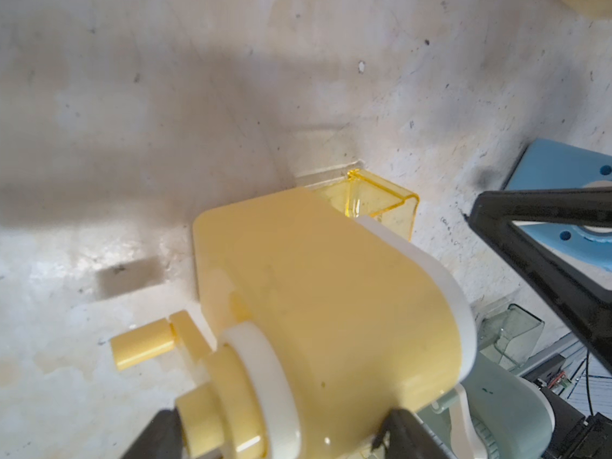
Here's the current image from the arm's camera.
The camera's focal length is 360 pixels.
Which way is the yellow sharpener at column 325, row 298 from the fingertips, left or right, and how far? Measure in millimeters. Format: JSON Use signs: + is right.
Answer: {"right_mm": 16}
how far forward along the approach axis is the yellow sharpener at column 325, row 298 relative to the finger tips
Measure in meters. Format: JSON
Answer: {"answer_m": 0.014}
